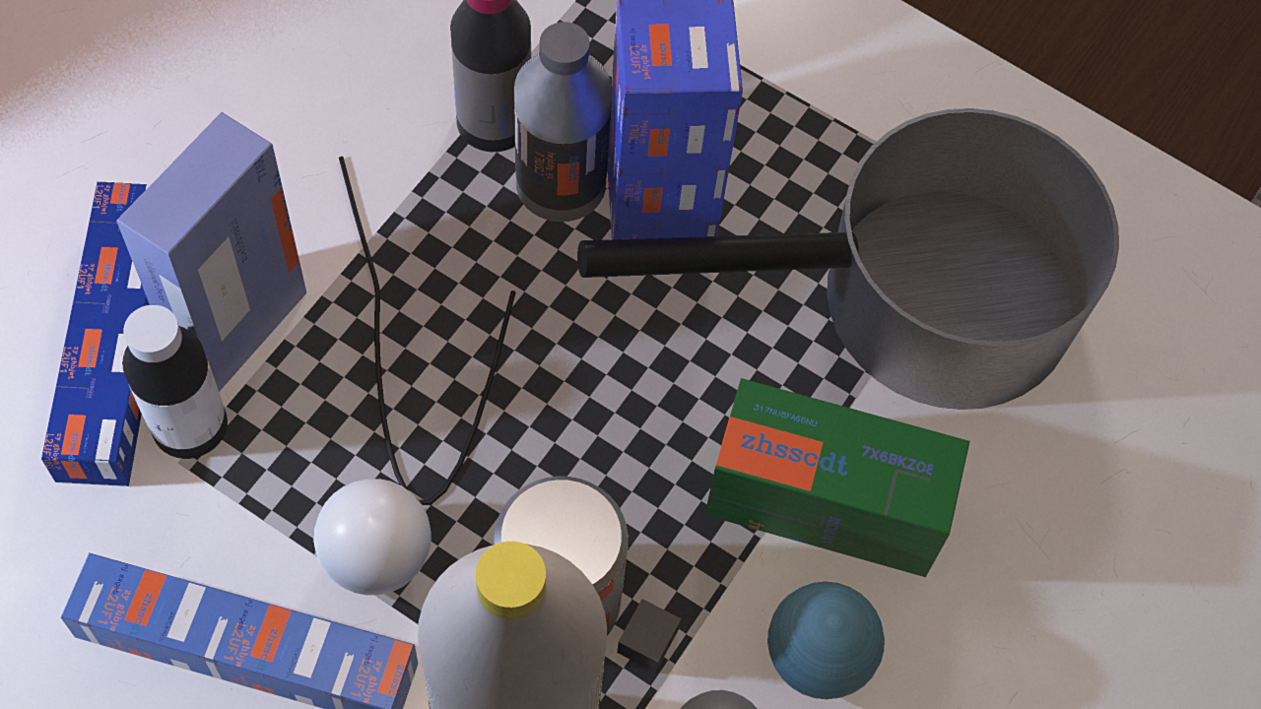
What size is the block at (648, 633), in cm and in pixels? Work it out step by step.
Actual span ~ 3.4 cm
Edge pixels: (634, 661), (662, 610)
Span in pixels = sqrt((662 - 634)**2 + (661 - 610)**2) = 58 px
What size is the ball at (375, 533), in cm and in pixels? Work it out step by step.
Actual span ~ 6.7 cm
Edge pixels: (331, 578), (413, 496)
Span in pixels = sqrt((413 - 331)**2 + (578 - 496)**2) = 116 px
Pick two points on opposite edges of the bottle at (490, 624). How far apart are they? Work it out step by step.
Actual span ~ 8.6 cm
Edge pixels: (419, 624), (606, 624)
Span in pixels = 606 - 419 = 187 px
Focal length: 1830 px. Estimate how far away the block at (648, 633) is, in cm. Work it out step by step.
Distance = focal length * actual span / span in pixels = 1830 * 3.4 / 58 = 107.3 cm
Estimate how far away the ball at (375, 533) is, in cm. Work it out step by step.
Distance = focal length * actual span / span in pixels = 1830 * 6.7 / 116 = 105.7 cm
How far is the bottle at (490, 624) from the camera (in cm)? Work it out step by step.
Distance = focal length * actual span / span in pixels = 1830 * 8.6 / 187 = 84.2 cm
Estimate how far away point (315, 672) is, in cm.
103.8
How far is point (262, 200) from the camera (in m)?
1.061
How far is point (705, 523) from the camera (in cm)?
113.1
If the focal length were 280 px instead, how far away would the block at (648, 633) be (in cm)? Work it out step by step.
Distance = focal length * actual span / span in pixels = 280 * 3.4 / 58 = 16.4 cm
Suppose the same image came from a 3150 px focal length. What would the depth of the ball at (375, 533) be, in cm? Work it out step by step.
Distance = focal length * actual span / span in pixels = 3150 * 6.7 / 116 = 181.9 cm
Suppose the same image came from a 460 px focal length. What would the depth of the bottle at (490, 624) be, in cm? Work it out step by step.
Distance = focal length * actual span / span in pixels = 460 * 8.6 / 187 = 21.2 cm
